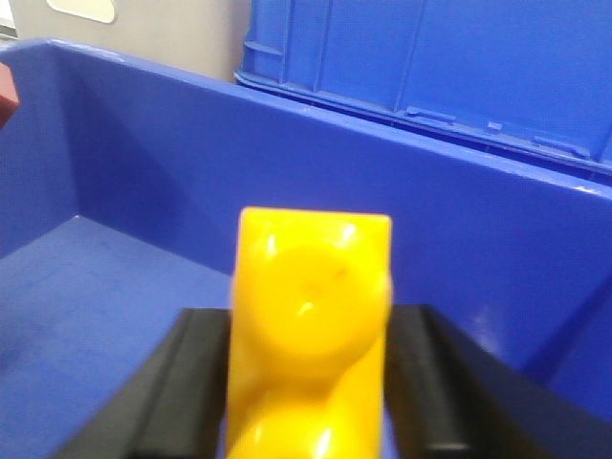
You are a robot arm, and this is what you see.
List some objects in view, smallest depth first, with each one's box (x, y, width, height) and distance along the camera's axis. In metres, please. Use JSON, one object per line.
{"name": "blue plastic crate", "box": [236, 0, 376, 185], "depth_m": 0.322}
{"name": "beige plastic container", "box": [11, 0, 240, 81], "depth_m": 0.407}
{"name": "blue plastic bin", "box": [0, 40, 612, 419], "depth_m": 0.427}

